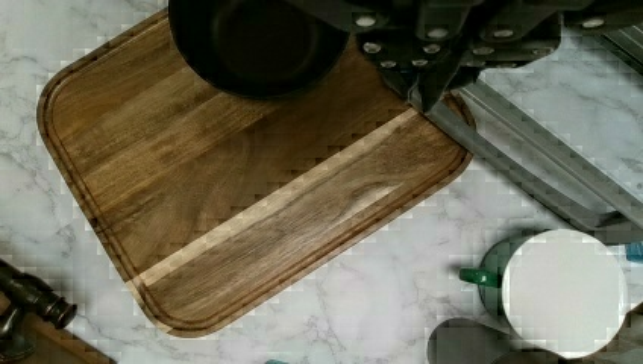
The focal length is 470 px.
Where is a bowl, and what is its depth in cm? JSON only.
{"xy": [254, 46], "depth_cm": 49.3}
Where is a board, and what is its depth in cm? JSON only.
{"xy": [250, 182], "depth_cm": 48.5}
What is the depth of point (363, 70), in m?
0.500
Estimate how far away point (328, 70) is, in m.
0.432
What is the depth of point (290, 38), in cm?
49.5
